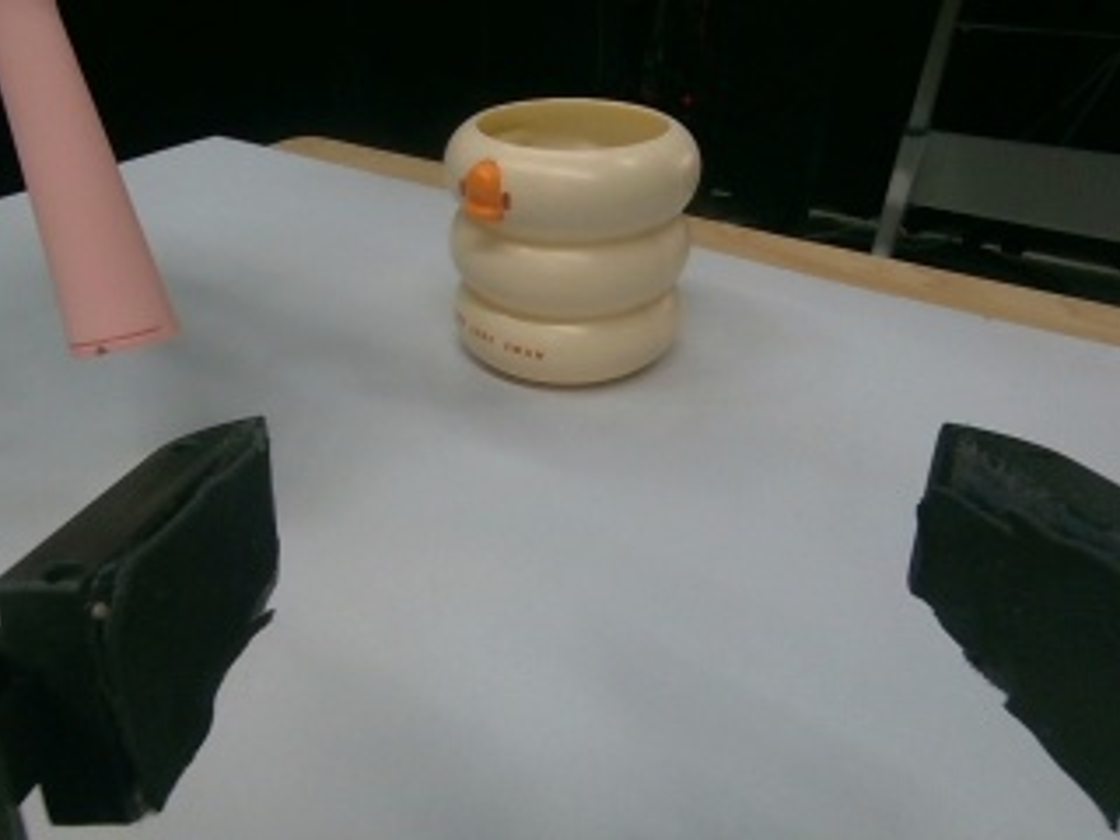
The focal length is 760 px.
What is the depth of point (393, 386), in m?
0.329
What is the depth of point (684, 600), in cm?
23.1
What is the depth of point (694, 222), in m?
0.535
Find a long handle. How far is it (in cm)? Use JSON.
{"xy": [117, 316], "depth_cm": 20.9}
